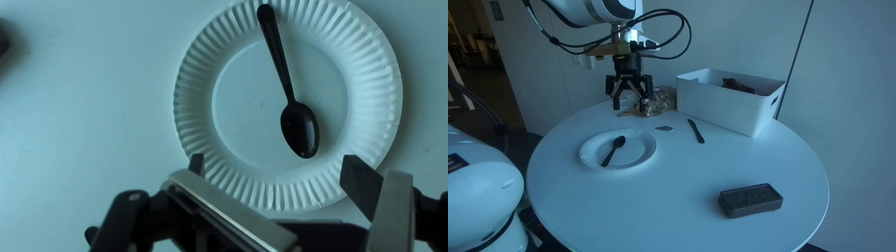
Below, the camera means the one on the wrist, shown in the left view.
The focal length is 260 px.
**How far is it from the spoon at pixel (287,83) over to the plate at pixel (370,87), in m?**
approx. 0.079 meters

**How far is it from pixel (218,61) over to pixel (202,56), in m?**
approx. 0.019 meters

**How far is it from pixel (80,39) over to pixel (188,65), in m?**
approx. 0.140 meters

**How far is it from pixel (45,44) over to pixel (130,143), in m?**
approx. 0.157 meters

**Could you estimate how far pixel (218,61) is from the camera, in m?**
approx. 0.273 meters

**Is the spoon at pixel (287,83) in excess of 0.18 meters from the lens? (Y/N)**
Y

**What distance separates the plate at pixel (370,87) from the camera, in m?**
approx. 0.248 meters

